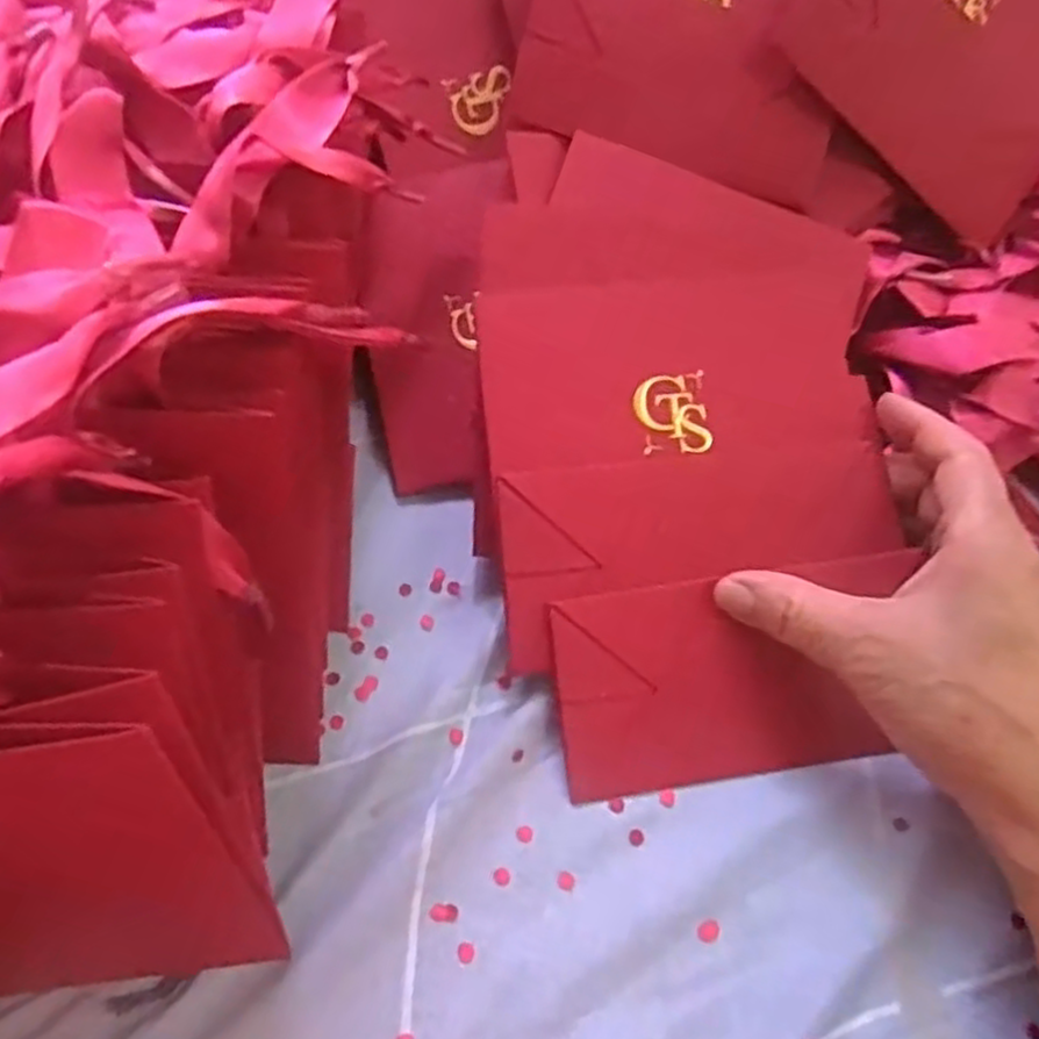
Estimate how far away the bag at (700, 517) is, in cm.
30.5
